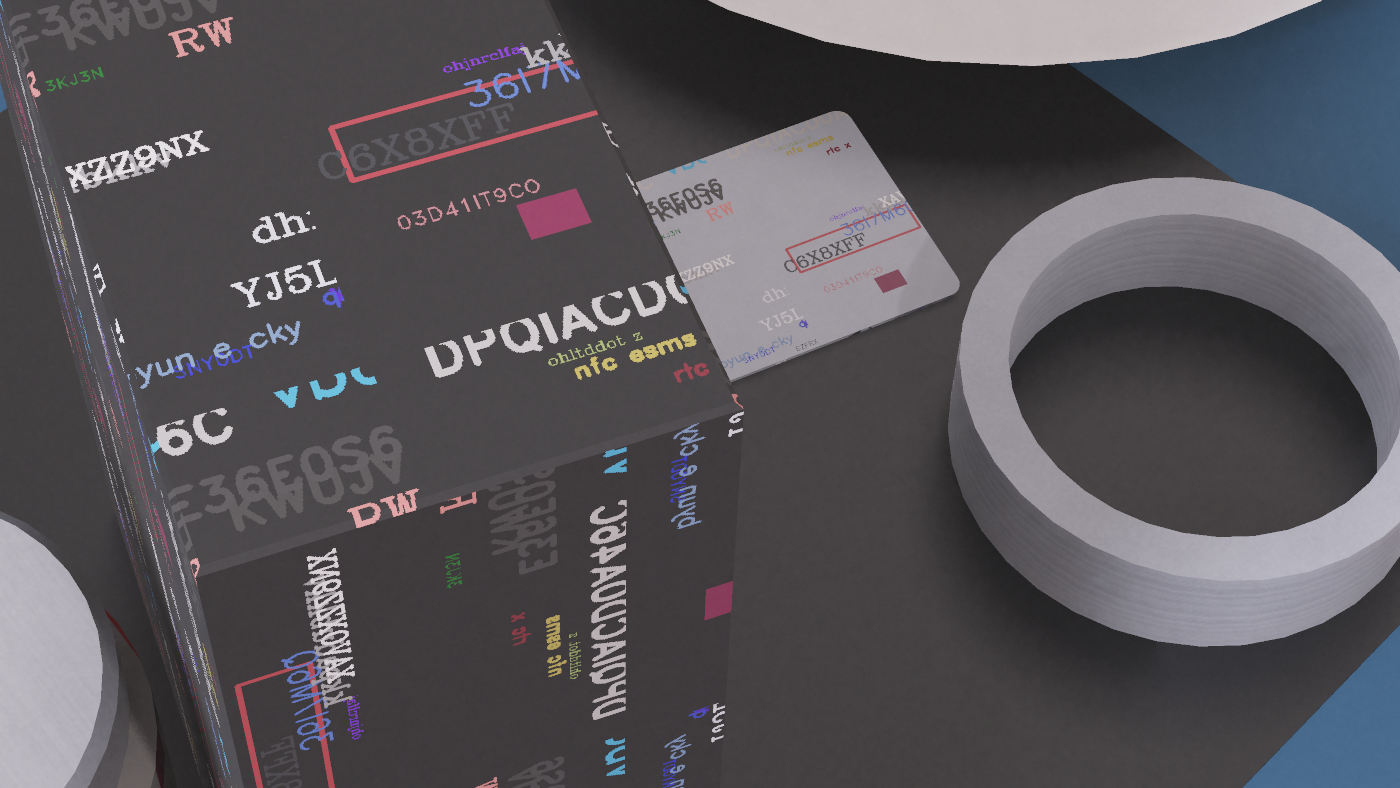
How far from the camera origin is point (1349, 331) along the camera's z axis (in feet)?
1.90

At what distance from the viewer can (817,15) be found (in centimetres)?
61.3

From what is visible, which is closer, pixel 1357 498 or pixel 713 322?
pixel 1357 498

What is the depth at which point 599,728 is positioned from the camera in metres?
0.37

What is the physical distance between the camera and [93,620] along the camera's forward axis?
16.21 inches

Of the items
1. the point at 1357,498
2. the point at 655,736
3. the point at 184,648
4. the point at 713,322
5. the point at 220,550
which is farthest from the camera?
the point at 713,322

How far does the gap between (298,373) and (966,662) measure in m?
0.25

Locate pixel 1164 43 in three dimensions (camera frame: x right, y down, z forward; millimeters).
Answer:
(98, -74, 609)

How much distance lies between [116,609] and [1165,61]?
255 millimetres

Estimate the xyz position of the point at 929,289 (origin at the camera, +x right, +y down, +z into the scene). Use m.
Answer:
(0.047, -0.021, 0.595)

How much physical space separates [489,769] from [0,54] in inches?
5.18

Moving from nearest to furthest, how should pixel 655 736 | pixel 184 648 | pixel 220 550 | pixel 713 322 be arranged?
pixel 220 550, pixel 655 736, pixel 184 648, pixel 713 322

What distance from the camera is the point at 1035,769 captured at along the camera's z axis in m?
0.53

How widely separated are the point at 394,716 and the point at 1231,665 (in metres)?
0.24

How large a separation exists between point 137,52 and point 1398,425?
29.0cm

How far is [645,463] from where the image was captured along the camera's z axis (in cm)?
32.6

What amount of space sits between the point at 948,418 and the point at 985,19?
94mm

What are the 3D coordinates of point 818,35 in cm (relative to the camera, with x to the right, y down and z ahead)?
(2.5, -7.5, 60.8)

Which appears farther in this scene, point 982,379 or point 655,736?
point 982,379

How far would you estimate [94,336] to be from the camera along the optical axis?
389 millimetres

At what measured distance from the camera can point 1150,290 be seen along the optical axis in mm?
597

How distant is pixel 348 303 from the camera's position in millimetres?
331
